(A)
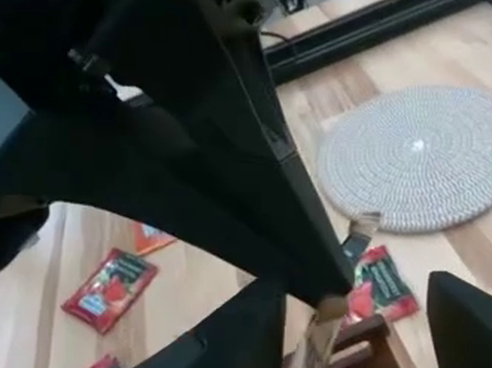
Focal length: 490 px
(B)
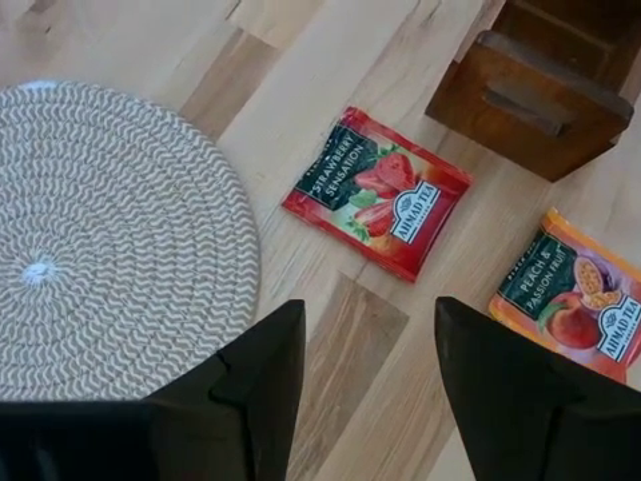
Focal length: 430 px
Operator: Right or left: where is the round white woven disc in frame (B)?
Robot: left
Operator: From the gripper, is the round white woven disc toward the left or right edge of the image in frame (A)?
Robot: right
